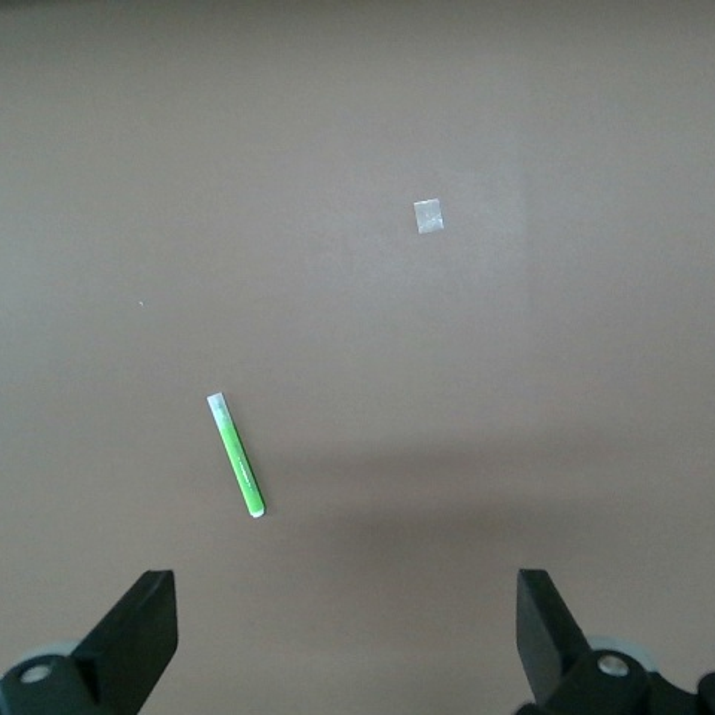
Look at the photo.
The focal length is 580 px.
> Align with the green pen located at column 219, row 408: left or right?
Left
